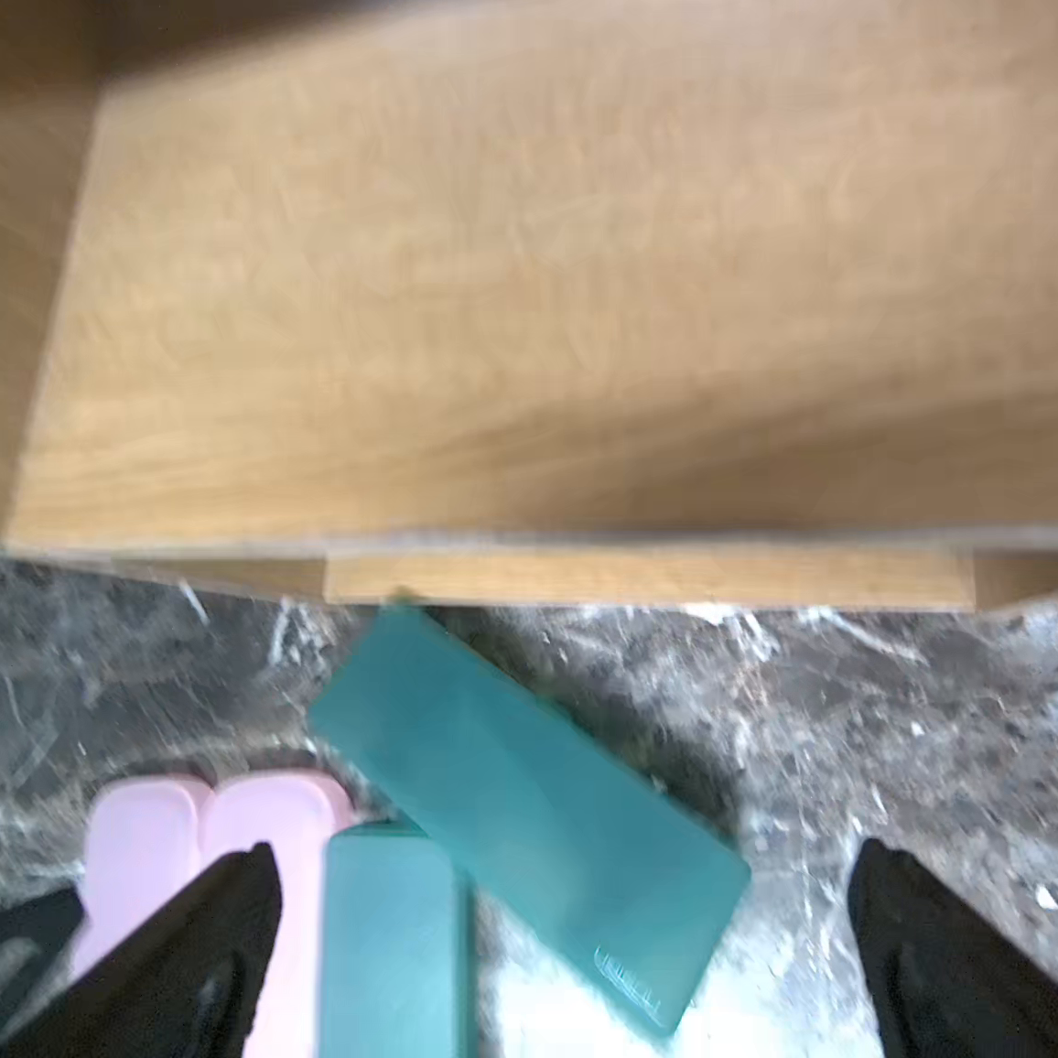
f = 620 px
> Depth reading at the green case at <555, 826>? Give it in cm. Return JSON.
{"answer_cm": 25.2}
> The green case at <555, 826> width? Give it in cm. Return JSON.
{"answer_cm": 7.2}
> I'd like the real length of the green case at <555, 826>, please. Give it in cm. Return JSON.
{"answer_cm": 18.7}
